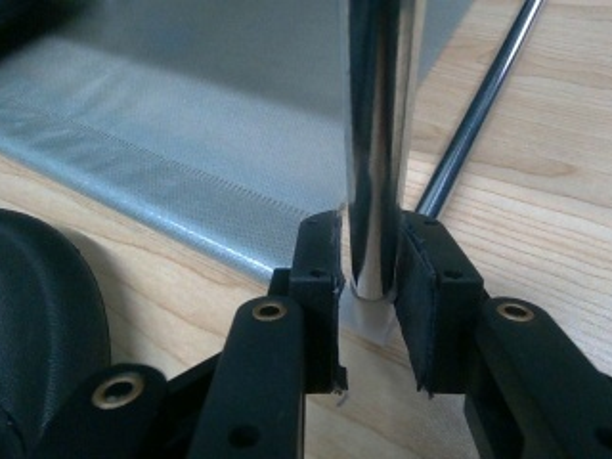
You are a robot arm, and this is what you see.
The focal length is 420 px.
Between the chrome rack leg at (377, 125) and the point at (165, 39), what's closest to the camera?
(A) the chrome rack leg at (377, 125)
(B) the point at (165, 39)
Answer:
(A) the chrome rack leg at (377, 125)
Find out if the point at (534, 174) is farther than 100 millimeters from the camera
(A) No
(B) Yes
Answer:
(B) Yes
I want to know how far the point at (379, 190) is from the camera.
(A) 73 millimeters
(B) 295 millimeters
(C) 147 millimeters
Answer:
(A) 73 millimeters
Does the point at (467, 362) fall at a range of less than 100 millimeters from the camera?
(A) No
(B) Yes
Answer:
(B) Yes
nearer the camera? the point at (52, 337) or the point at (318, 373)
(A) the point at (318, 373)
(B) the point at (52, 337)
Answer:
(A) the point at (318, 373)
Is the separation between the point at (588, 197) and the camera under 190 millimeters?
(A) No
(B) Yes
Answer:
(B) Yes
